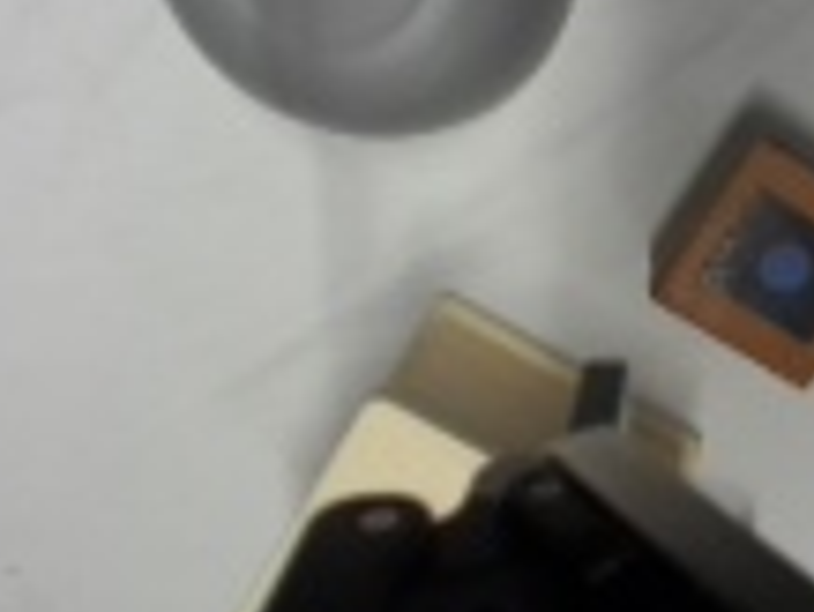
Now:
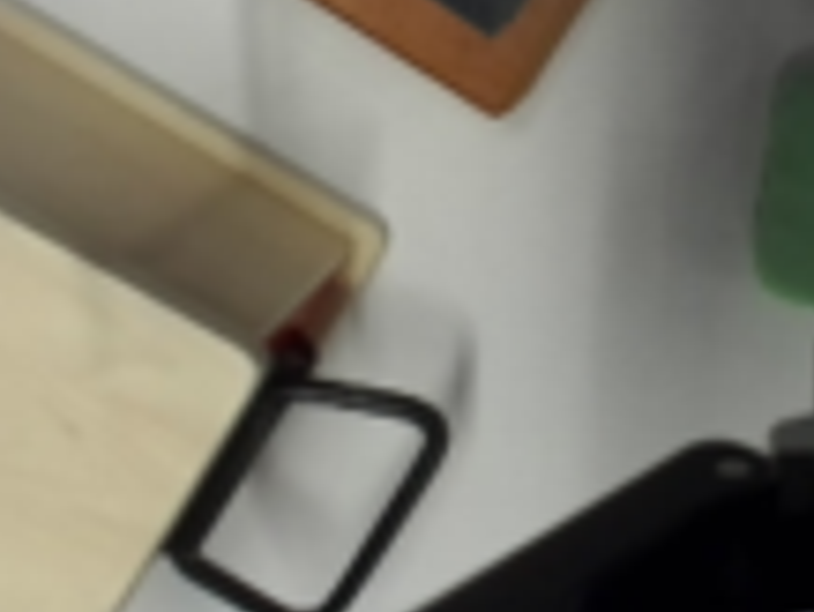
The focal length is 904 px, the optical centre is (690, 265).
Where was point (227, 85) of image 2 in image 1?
[601, 352]
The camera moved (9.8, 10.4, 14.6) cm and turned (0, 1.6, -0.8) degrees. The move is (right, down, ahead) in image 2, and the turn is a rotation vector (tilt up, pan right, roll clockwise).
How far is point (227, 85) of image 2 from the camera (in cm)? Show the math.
Match in image 1: (601, 352)
Lens distortion: small
Corrected for the turn = (601, 352) rotated by (0, -1.6, 0.8) degrees = (574, 351)
Parallax in x = 574 - 227 = 347 px
Pixels from centre = 574 - 690 = -116 px
Depth = (focal length · move right - pixels from centre · move ahead) / parallax = (904 · 9.8 - (-116) · 14.6) / 347 = (8859.2 - (-1693.6)) / 347 = 10552.8 / 347 = 30.4 cm
